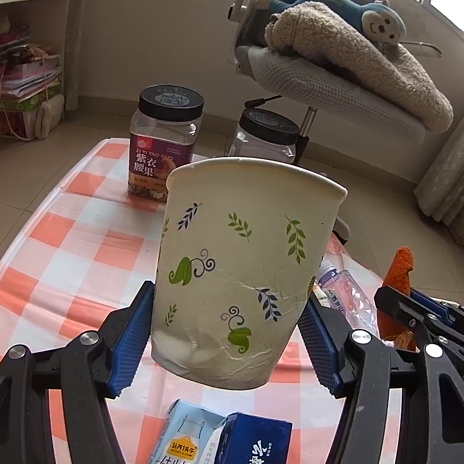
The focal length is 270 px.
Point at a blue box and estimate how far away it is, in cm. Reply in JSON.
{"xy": [253, 444], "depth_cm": 16.8}
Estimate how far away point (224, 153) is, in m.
1.143
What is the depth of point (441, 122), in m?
0.482
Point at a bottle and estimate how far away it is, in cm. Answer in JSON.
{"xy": [343, 293], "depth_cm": 31.2}
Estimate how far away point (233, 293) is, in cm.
8.5
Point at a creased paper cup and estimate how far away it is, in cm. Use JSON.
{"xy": [246, 231], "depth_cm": 8.5}
